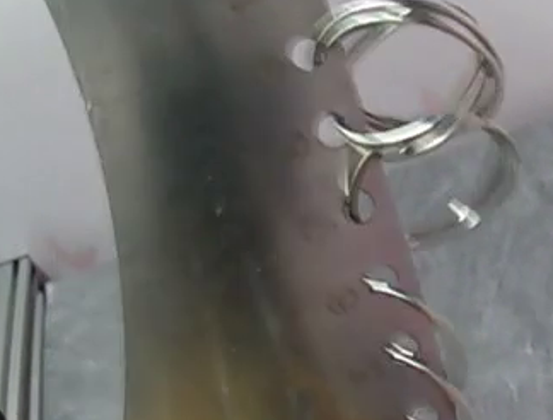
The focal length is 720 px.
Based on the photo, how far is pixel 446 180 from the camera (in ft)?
2.201

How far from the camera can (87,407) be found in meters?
0.527

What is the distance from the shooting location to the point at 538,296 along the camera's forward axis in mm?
521

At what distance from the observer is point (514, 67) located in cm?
74.1

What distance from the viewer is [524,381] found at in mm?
460

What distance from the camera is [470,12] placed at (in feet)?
2.296
